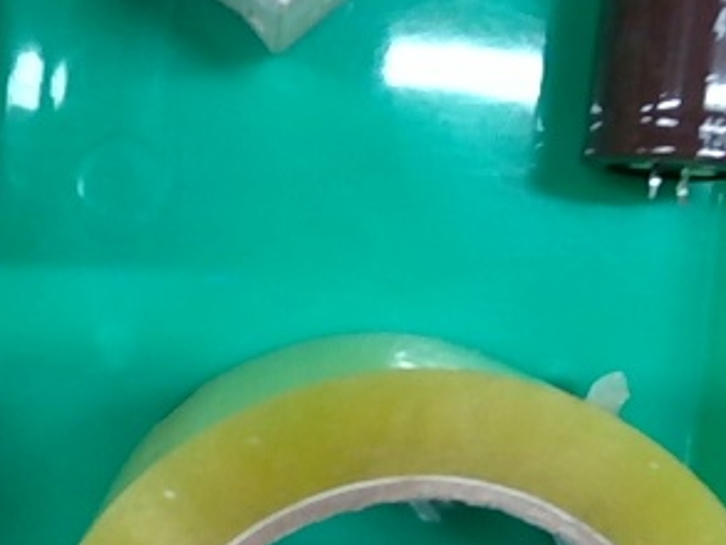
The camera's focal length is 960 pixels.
Input: How far back from the lens is the green tray seen at x=308, y=204? Round it.
Output: 0.17 meters
Input: At what distance from the camera does the spot at pixel x=546, y=489 appear? Round it.
Output: 0.13 meters
Input: From the camera, how far is the spot at pixel x=80, y=464? Round it.
Output: 0.17 meters
